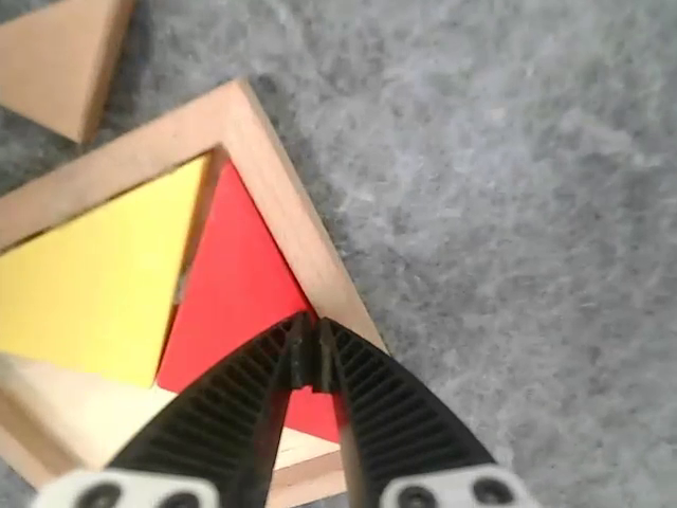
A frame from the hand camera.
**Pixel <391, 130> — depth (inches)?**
4.2 inches

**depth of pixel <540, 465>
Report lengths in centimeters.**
15.6 centimeters

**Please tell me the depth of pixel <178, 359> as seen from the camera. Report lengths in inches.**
5.3 inches

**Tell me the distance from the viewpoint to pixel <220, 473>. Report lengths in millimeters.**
79 millimeters

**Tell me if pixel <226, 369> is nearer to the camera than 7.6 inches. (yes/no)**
Yes

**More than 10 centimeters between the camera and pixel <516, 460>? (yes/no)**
Yes

